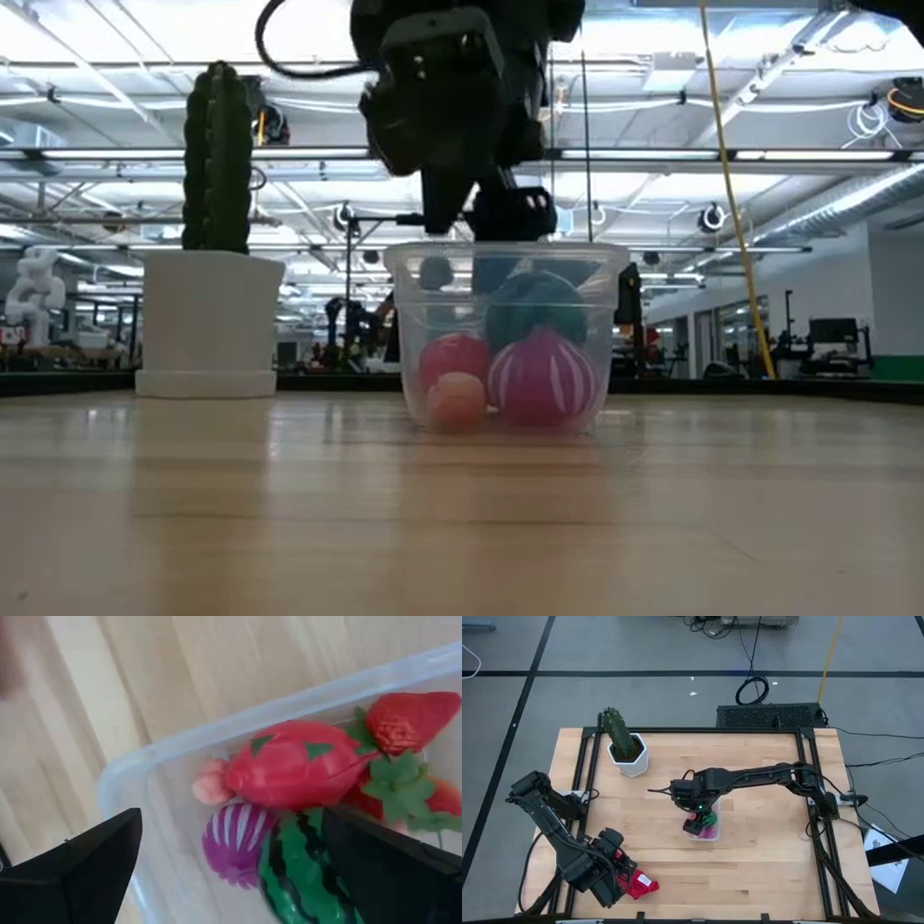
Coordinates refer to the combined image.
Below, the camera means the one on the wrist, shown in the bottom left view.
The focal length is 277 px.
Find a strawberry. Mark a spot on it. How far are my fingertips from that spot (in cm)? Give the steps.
Where the fingertips would meet: pixel (231, 818), depth ≈ 10.9 cm
Strawberry: pixel (405, 718), depth ≈ 12.6 cm
Forward = object depth − fingertip depth = 12.6 − 10.9 = 1.7 cm
Right of the fingertips ≈ 8.2 cm
Down from the fingertips ≈ -4.3 cm
Total distance = √(forward² + right² + down²) = √(1.7² + 8.2² + (-4.3)²) = 9.4 cm
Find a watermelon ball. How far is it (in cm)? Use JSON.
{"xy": [306, 860], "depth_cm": 11.4}
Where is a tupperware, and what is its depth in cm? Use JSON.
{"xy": [186, 740], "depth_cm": 20.0}
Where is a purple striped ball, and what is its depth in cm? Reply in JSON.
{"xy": [235, 840], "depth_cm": 15.4}
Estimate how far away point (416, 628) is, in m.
0.141
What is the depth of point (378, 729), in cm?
13.3
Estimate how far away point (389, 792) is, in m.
0.133
